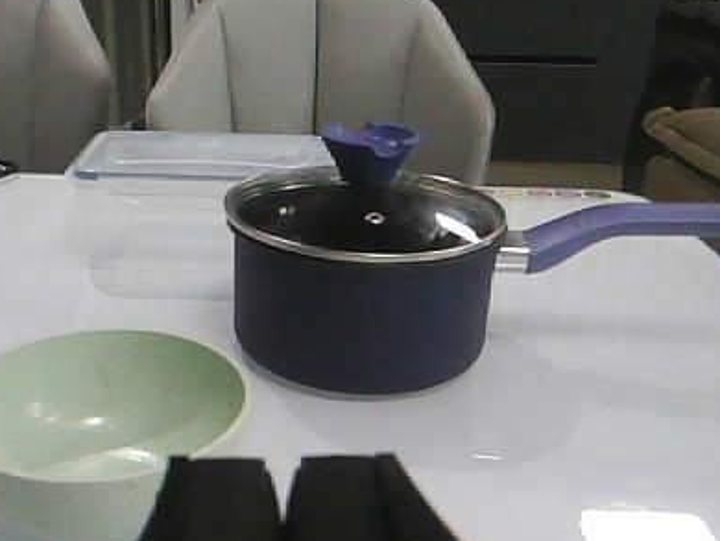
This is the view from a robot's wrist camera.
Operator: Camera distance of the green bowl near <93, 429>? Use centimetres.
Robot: Approx. 47.4 cm
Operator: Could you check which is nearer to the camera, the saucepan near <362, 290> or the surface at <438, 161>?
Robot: The saucepan near <362, 290>
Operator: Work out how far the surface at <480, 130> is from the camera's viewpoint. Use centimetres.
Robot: Approx. 127.5 cm
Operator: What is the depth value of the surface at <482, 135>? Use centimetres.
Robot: Approx. 127.7 cm
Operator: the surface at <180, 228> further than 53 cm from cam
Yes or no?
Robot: Yes
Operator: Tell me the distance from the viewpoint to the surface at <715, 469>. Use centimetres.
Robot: Approx. 49.7 cm
